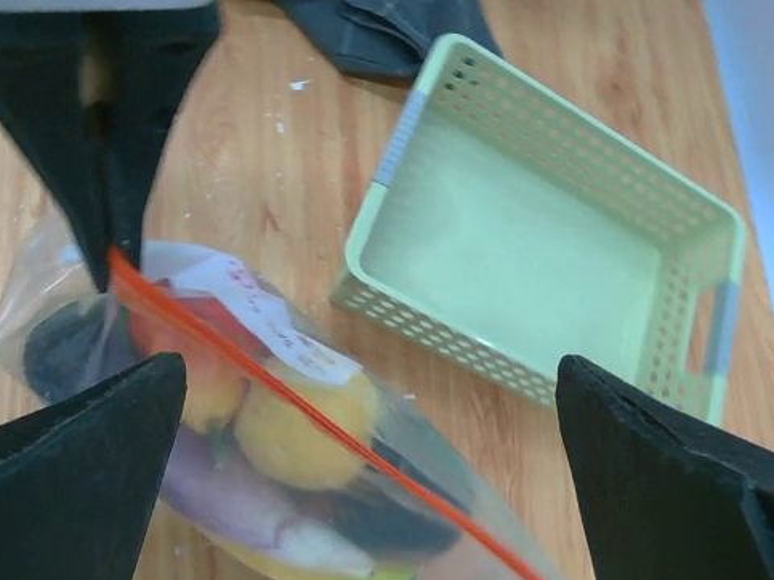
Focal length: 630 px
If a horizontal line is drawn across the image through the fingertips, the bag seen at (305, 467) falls below it.
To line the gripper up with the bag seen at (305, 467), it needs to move 2.8 centimetres left.
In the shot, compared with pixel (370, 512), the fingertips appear higher.
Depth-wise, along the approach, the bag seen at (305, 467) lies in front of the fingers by 2.2 centimetres.
